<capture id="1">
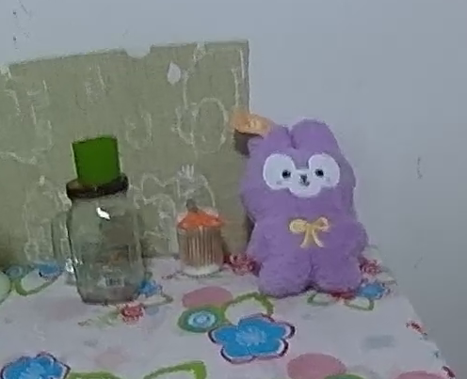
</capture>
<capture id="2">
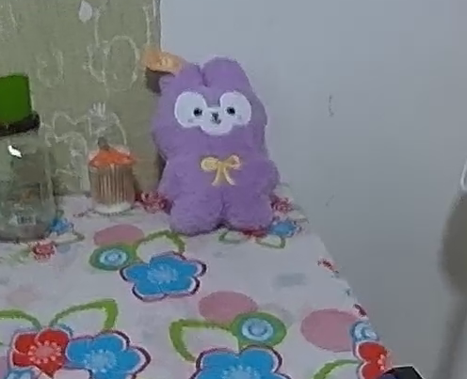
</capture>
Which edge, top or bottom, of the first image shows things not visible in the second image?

Top.

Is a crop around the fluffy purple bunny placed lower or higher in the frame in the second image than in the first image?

Higher.

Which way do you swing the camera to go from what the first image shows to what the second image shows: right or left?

Right.

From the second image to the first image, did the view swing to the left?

Yes.

